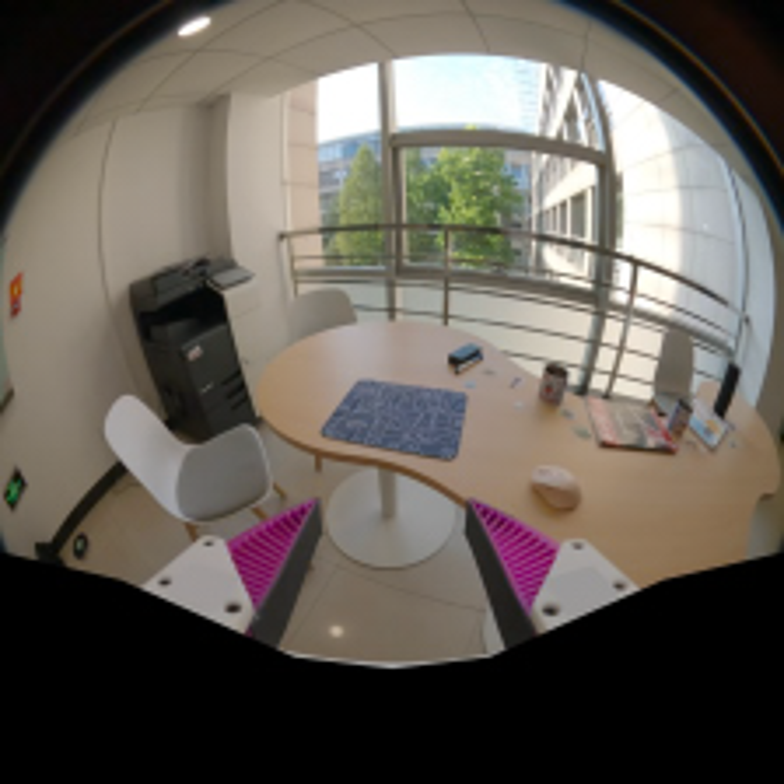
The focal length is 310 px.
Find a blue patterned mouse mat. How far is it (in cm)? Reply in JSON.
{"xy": [393, 418], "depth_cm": 71.2}
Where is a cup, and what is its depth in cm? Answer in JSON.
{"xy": [551, 383], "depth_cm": 71.1}
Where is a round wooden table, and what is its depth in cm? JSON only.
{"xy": [306, 393], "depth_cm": 81.7}
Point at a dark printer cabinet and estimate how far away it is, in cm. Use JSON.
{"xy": [187, 344], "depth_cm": 126.1}
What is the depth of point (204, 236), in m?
1.763
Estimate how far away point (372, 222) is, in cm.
204.1
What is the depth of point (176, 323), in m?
1.329
